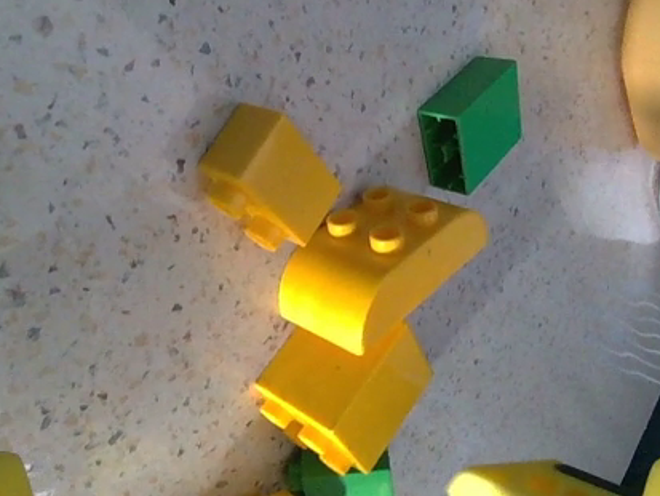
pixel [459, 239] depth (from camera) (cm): 18.4
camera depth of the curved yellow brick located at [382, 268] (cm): 16.5
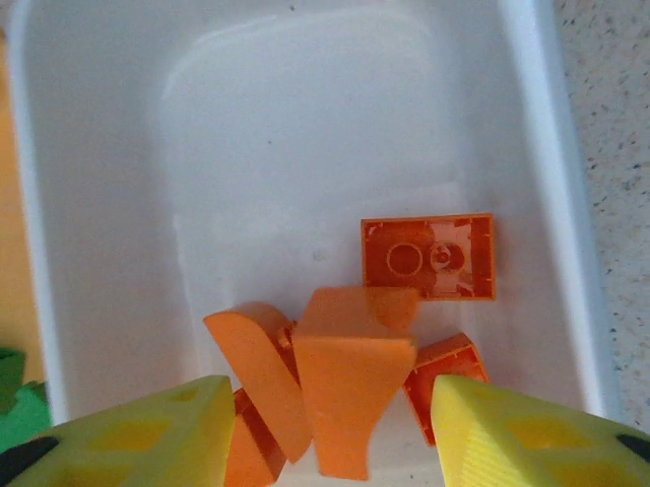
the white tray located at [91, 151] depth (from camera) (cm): 14.8
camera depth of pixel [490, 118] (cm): 14.8
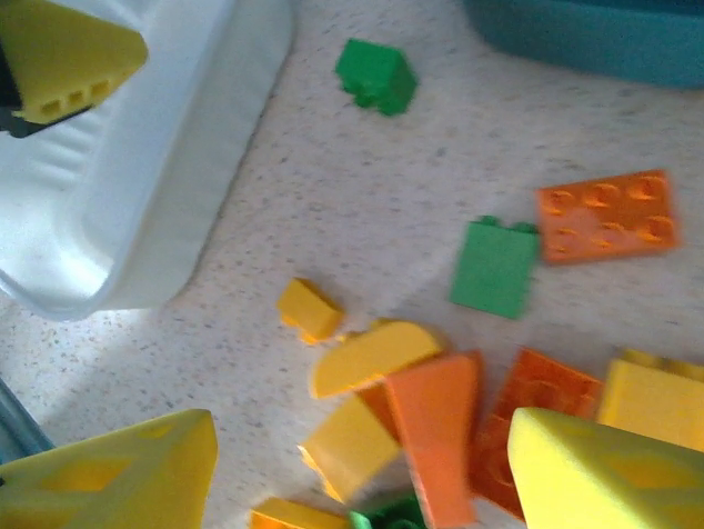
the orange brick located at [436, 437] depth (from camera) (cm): 17.5
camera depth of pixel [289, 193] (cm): 25.7
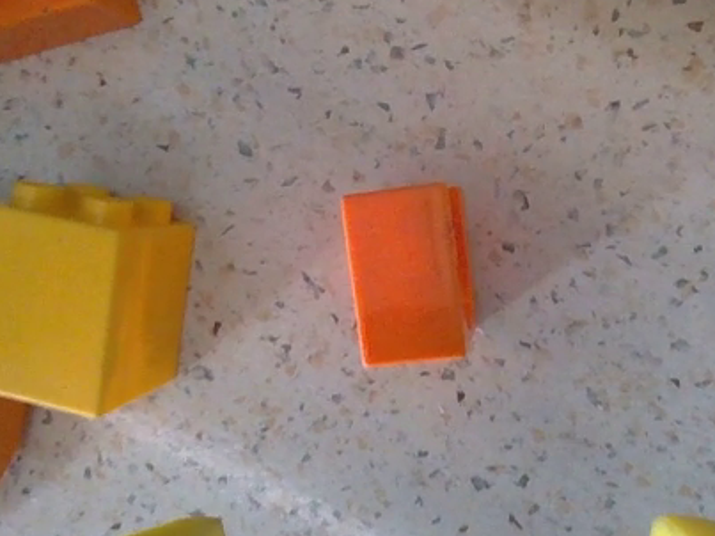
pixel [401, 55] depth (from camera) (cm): 15.2
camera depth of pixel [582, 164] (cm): 14.5
